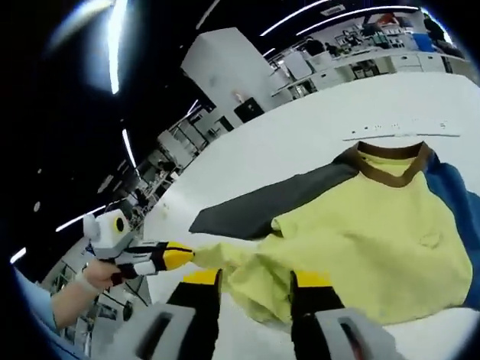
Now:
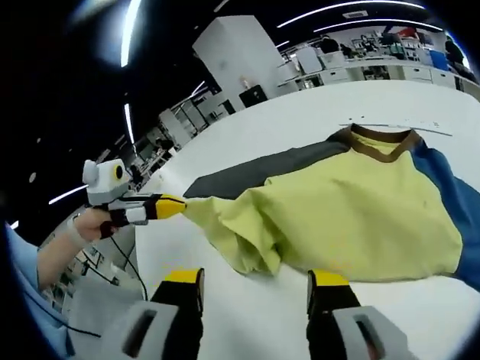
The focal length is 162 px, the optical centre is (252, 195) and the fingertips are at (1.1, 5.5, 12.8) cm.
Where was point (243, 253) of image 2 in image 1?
[256, 308]
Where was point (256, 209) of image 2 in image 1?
[266, 270]
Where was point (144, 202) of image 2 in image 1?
[151, 255]
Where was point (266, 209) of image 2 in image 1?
[275, 270]
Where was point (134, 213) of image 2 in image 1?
[142, 267]
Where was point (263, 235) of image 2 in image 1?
[274, 292]
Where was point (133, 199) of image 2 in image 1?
[139, 250]
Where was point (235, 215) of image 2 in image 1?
[245, 278]
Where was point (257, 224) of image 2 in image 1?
[268, 284]
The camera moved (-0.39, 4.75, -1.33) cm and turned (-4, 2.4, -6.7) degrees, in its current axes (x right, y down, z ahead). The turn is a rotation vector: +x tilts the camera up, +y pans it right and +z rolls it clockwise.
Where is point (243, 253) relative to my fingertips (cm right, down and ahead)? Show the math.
Match in image 1: (256, 308)
Lens distortion: too large to triangulate
Estimated depth ≈ 17.1 cm
Right of the camera ≈ -1.1 cm
Down from the camera ≈ 6.4 cm
From the fingertips = (right, down, depth) − fingertips = (-1.1, 6.4, 17.1) − (1.1, 5.5, 12.8) = (-2.2, 0.9, 4.3) cm
Would the fingertips close on that exact spot? no
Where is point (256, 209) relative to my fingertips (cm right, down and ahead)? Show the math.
Match in image 1: (266, 270)
Lens distortion: too large to triangulate
Estimated depth ≈ 16.0 cm
Right of the camera = (x − centre x) × depth ÷ focal length = (256 − 252) × 16.0 ÷ 162 = 0.4 cm
Down from the camera = (y − centre y) × depth ÷ focal length = (209 − 195) × 16.0 ÷ 162 = 1.4 cm
From the fingertips = (right, down, depth) − fingertips = (0.4, 1.4, 16.0) − (1.1, 5.5, 12.8) = (-0.7, -4.1, 3.2) cm
Would the fingertips close on that exact spot? no
